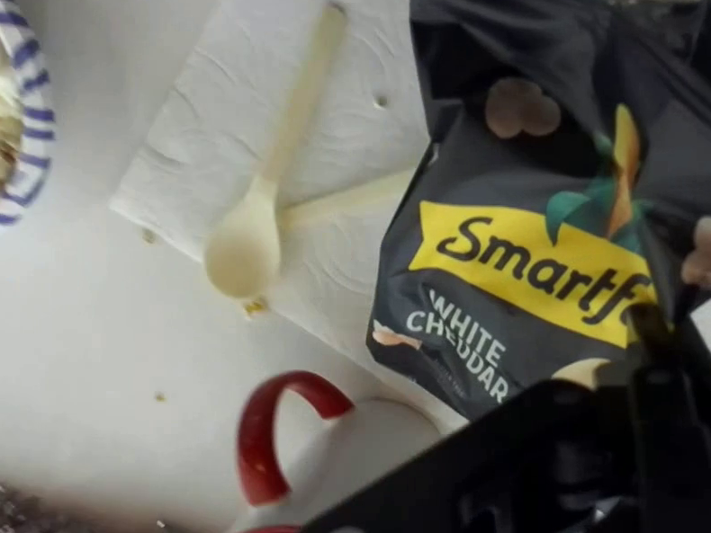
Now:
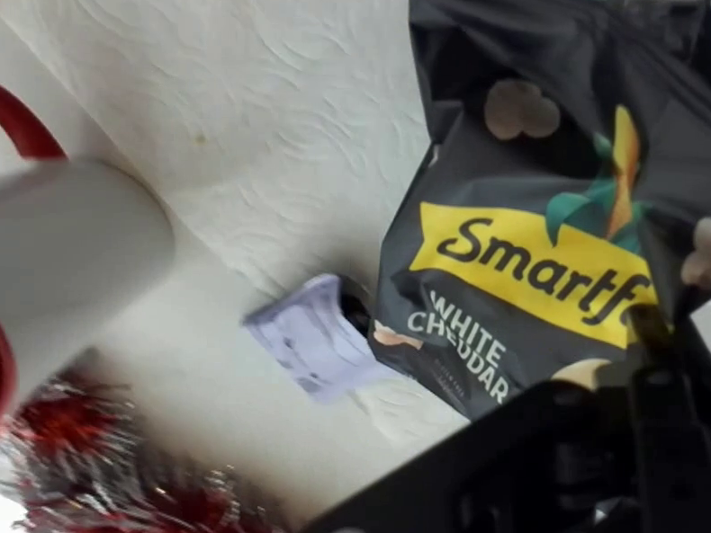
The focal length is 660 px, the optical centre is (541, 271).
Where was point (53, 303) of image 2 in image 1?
out of view
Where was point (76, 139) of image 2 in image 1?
[353, 388]
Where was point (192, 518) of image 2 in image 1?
out of view
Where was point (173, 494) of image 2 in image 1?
out of view
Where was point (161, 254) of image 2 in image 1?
hidden
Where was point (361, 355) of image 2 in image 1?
hidden
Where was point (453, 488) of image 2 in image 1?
on the gripper
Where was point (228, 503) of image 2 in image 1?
out of view
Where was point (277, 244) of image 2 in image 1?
hidden
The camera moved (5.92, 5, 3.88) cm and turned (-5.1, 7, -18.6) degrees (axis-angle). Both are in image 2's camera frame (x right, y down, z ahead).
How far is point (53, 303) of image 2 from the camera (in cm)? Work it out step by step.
Match in image 1: out of view, so can't triangulate
Depth ≈ 24.2 cm
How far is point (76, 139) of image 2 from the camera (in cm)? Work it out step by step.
Match in image 1: (353, 388)
Lens distortion: small
With the camera's turn undone = (353, 388) rotated by (5.1, -7, 18.6) degrees = (246, 252)
Disparity in x = 246 - 76 = 170 px
Pixels from centre = 246 - 541 = -295 px
Depth = (focal length * move right - pixels from centre * move ahead) / disparity = (660 * 5.92 - (-295) * 3.88) / 170 = (3907.2 - (-1144.6)) / 170 = 5051.8 / 170 = 29.7 cm
